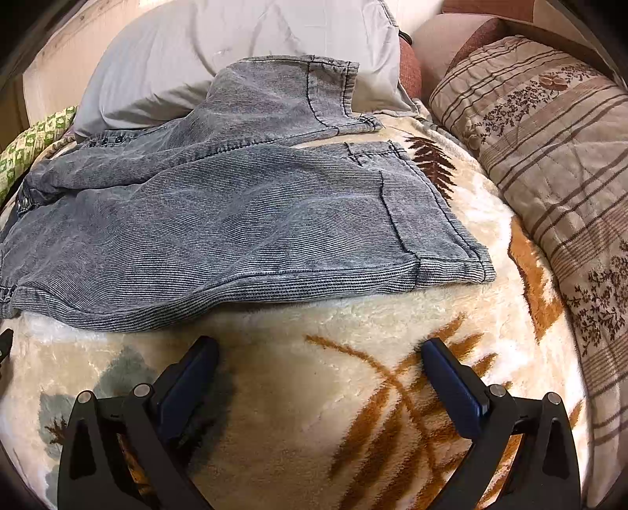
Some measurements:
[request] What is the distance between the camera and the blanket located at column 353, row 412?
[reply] 3.4 in.
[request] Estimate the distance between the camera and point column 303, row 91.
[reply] 10.1 in.
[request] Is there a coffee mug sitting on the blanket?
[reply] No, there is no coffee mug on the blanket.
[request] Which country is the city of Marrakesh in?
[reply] Marrakesh is in Morocco.
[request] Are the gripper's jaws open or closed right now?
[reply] Open
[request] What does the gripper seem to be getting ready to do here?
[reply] It seems to be getting ready to handle or fold the grey denim garment.
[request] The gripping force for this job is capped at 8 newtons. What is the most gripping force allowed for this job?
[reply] 8 newtons
